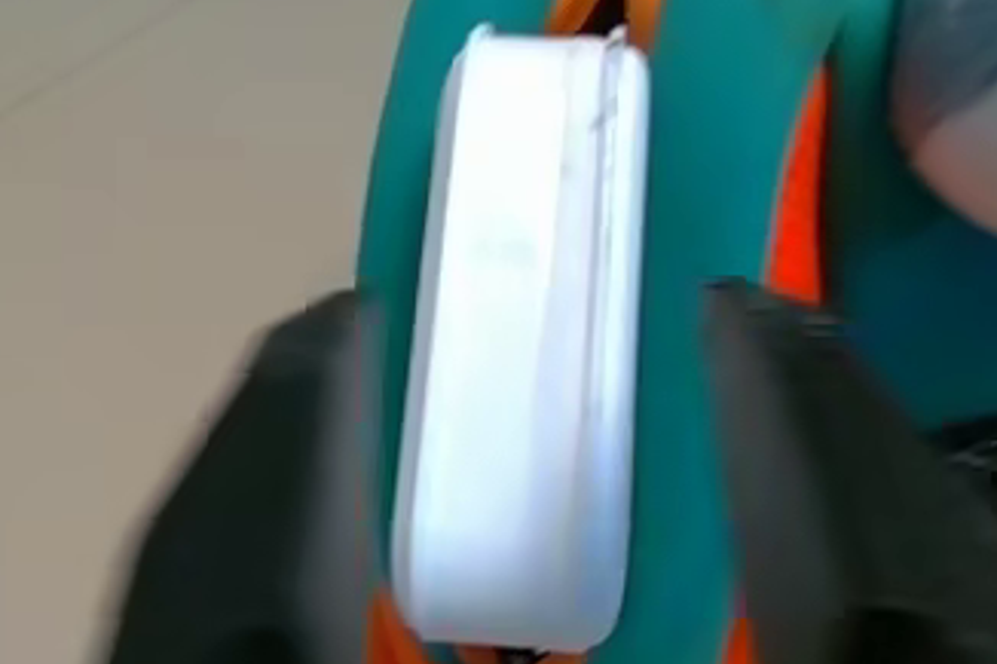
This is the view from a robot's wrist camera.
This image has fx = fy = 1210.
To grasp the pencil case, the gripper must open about 1.1 inches.
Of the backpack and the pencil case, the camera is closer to the pencil case.
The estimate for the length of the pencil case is 3.4 inches.
